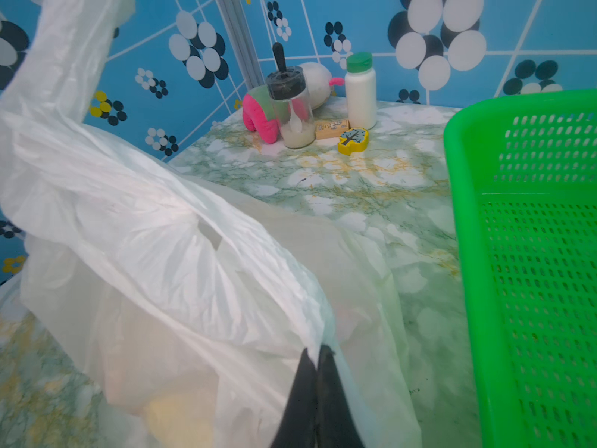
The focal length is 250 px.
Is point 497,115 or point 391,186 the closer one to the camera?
point 497,115

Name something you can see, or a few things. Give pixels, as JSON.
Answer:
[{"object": "yellow fruit", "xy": [179, 418]}]

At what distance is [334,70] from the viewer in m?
0.552

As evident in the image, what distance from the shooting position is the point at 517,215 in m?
0.262

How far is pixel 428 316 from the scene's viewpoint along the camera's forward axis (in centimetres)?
22.4

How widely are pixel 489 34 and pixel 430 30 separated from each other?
0.287 ft

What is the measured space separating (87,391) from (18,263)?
35.8 centimetres

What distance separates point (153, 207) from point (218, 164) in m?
0.394

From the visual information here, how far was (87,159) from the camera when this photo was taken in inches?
4.32

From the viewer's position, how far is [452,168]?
0.660 ft

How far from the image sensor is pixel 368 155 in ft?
1.295

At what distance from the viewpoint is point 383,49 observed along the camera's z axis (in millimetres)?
470

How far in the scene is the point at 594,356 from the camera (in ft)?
0.582

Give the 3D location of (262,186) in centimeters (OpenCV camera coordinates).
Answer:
(-5.5, -5.6, 40.2)

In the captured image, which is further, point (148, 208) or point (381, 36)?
point (381, 36)

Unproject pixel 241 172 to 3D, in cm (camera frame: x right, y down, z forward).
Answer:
(-9.9, -8.5, 44.4)

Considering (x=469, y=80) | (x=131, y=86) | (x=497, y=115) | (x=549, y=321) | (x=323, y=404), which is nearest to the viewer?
(x=323, y=404)

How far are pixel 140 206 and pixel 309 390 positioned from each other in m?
0.096
